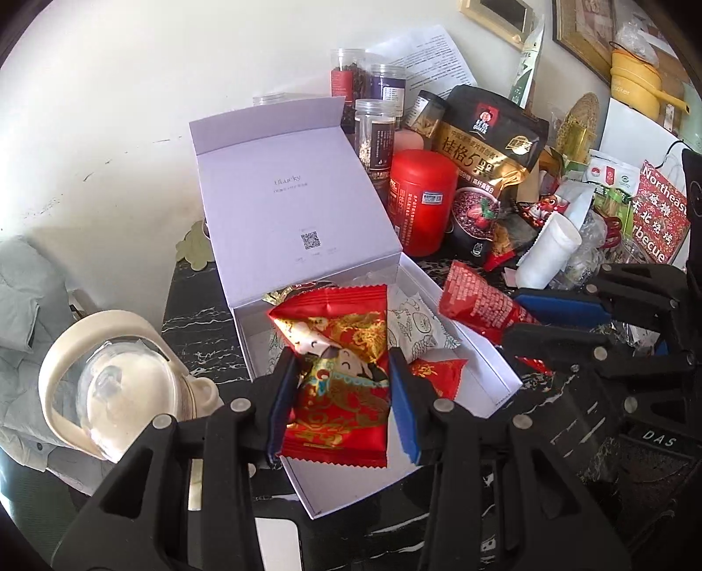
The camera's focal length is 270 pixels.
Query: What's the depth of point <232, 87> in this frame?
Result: Looks like 35.4 cm.
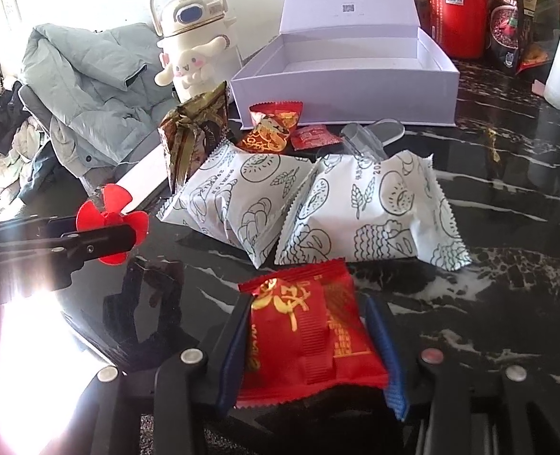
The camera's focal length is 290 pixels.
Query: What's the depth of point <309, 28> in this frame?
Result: Looks like 38.6 cm.
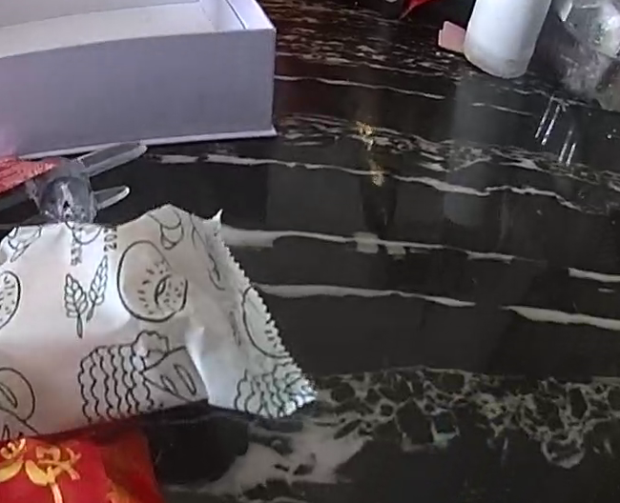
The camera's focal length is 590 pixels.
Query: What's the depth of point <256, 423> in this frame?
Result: Looks like 17.6 cm.
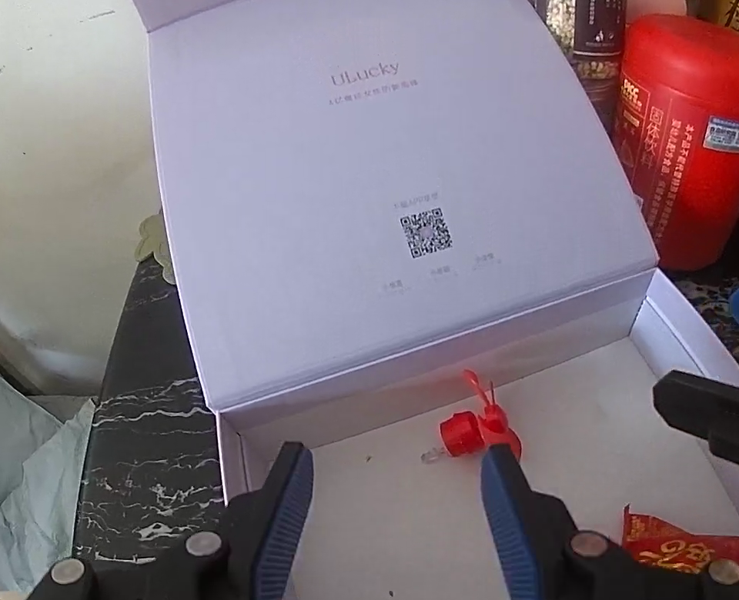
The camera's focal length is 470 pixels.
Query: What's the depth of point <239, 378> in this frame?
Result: Looks like 19.5 cm.
